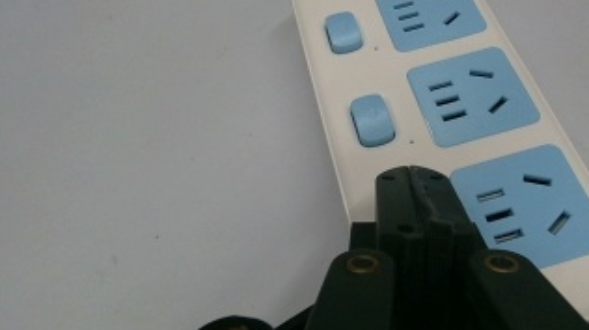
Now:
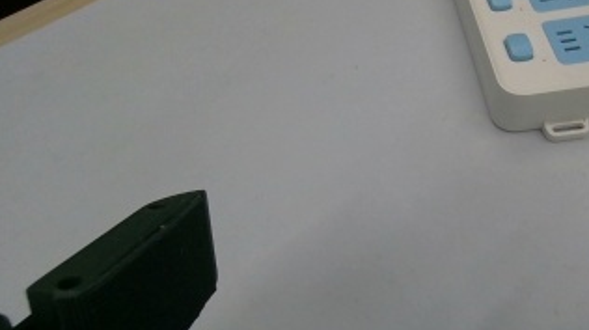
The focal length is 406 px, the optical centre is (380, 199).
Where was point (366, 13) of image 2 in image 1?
[174, 121]
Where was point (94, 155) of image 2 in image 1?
out of view
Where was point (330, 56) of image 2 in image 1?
[111, 219]
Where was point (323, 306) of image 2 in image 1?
out of view
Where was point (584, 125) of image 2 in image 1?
out of view
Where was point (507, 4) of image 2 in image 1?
[386, 134]
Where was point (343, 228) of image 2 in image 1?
out of view
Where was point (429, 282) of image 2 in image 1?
out of view
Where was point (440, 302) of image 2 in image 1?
out of view
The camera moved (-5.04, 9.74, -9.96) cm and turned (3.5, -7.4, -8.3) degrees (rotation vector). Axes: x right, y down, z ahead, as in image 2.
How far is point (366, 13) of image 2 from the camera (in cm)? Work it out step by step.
Match in image 1: (174, 121)
Lens distortion: small
Corrected for the turn = (174, 121) rotated by (-3.5, 7.4, 8.3) degrees = (248, 126)
Disparity in x = 248 − 366 = -118 px
Pixels from centre = 248 − 380 = -132 px
Depth = (focal length × move right − pixels from centre × move ahead) ÷ disparity = (406 × (-5.04) − (-132) × (-9.96)) ÷ (-118) = (-2046.24 − 1314.72) ÷ (-118) = -3360.96 ÷ (-118) = 28.5 cm
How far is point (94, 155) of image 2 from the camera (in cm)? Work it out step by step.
Match in image 1: out of view, so can't triangulate
Estimated depth ≈ 24.4 cm
